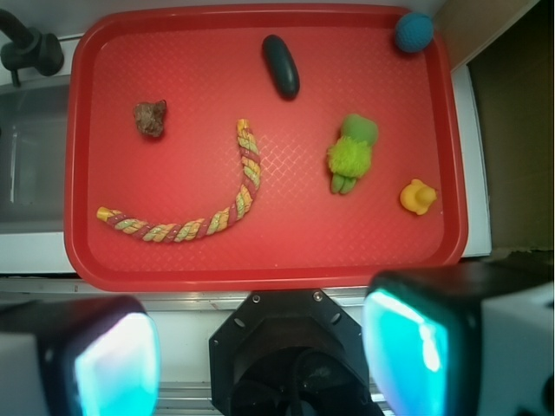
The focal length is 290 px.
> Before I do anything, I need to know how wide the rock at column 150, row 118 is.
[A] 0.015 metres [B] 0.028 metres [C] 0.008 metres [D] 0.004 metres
B
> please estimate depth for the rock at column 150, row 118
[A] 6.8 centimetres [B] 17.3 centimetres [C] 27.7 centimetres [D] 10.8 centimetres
C
